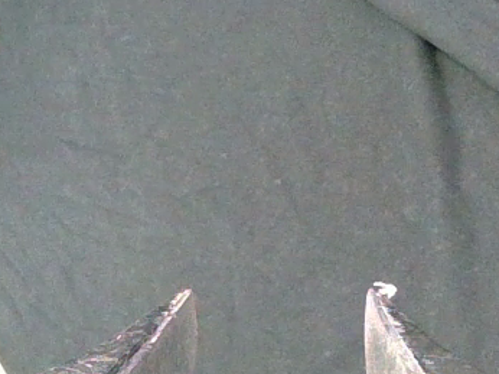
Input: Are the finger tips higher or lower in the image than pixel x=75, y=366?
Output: higher
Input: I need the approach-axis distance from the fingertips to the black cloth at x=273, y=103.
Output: ~16.5 centimetres
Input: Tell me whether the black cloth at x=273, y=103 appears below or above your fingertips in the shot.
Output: above
